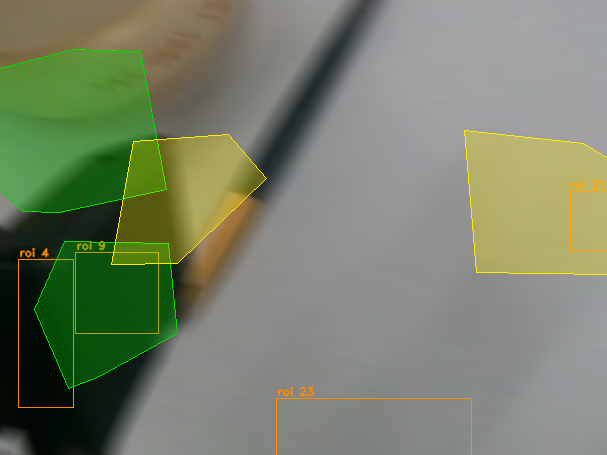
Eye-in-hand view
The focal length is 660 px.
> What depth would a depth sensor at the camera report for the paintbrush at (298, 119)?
200mm
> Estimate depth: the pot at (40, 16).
171mm
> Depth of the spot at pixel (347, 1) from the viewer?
218mm
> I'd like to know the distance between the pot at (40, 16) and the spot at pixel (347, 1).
95mm
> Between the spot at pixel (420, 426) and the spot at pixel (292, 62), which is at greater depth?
the spot at pixel (292, 62)
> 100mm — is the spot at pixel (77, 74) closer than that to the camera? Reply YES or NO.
NO
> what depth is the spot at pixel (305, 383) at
172mm
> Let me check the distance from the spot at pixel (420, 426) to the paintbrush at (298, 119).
95mm
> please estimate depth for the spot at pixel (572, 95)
189mm
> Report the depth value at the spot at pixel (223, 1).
203mm
